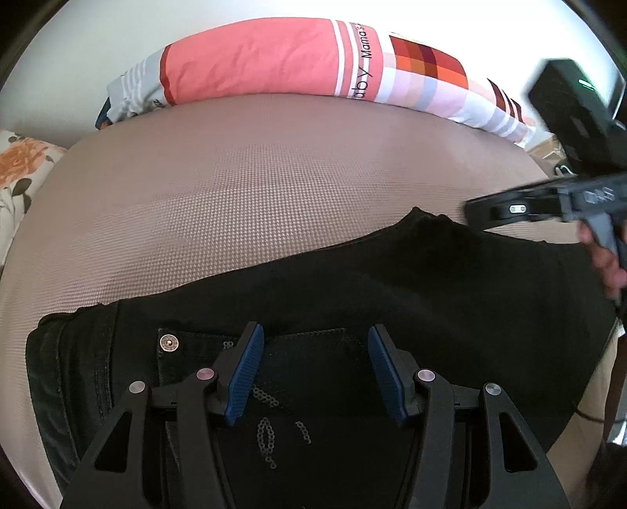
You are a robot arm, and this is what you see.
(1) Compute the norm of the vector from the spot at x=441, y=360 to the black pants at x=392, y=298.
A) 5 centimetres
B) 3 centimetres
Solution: A)
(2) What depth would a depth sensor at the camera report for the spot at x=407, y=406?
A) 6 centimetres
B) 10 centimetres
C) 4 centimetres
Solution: A)
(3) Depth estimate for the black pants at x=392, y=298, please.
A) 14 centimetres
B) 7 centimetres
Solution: A)
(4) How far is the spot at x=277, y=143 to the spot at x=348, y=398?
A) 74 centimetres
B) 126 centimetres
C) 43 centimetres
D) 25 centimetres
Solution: D)
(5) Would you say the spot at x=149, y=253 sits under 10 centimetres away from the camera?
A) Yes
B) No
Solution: B)
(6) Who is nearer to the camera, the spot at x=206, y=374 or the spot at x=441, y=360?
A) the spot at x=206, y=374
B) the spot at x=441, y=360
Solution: A)
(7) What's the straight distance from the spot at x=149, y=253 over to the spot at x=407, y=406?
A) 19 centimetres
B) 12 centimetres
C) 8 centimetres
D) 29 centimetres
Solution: A)
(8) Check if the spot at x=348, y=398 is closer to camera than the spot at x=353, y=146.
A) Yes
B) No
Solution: A)
